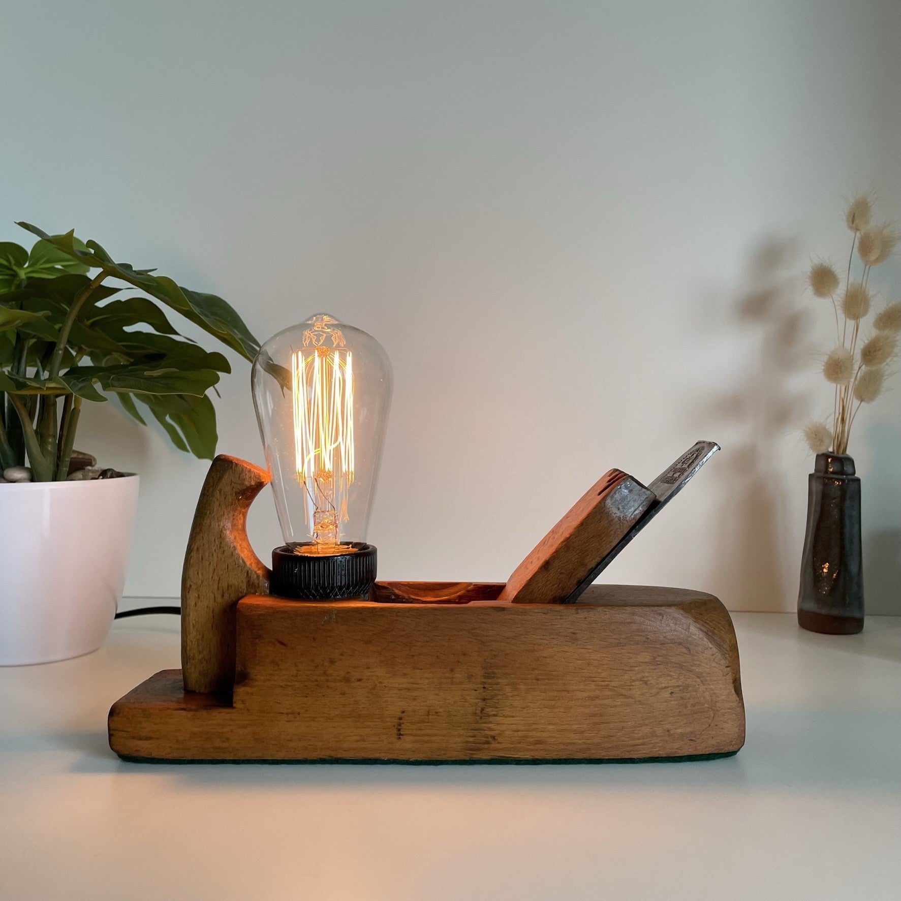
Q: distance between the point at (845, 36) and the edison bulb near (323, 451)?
About 421 millimeters.
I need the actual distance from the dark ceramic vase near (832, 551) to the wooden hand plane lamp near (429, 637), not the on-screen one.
About 302 millimeters.
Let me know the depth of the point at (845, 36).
About 759 millimeters.
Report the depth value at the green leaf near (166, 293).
About 611 millimeters.
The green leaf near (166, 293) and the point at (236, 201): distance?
About 191 millimeters.
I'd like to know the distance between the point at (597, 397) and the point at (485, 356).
About 74 millimeters.
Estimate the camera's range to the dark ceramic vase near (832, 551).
About 719 millimeters.
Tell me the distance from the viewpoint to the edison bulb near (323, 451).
About 596 millimeters.
